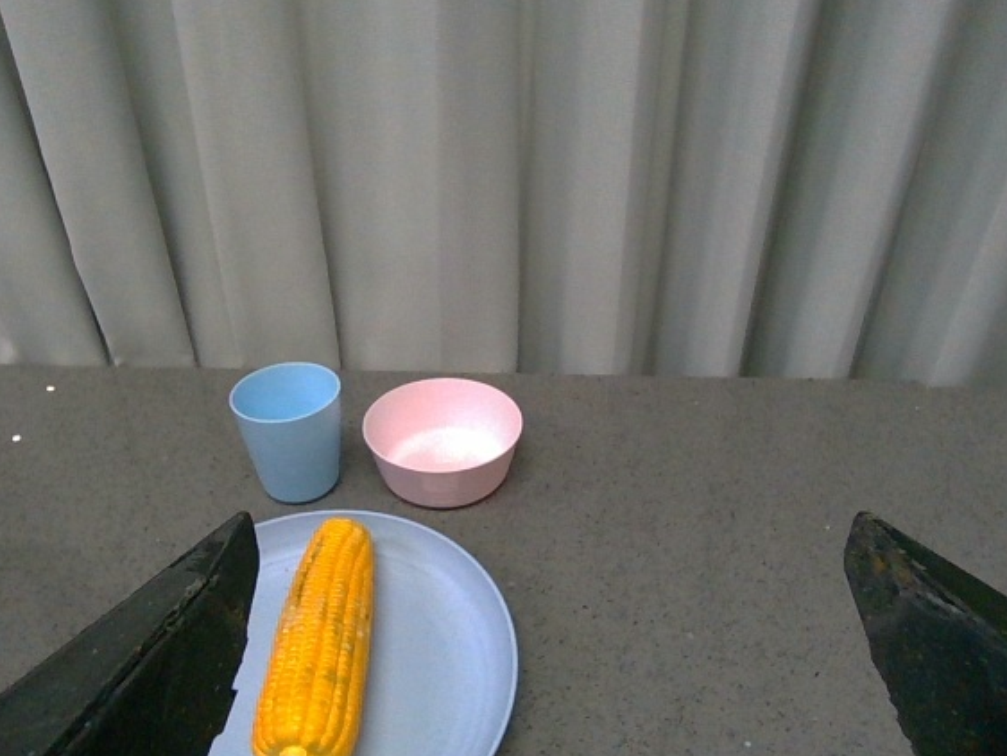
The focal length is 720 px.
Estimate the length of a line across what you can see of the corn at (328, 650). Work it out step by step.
Physical size ≈ 4.8 cm
Opposite edges: (274, 641), (367, 658)
Apparent size = √((367 - 274)² + (658 - 641)²) = 95 px
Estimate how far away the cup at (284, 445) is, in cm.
53.0
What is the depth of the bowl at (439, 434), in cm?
55.0
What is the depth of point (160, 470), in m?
0.560
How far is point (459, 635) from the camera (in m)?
0.410
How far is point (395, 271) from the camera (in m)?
0.642
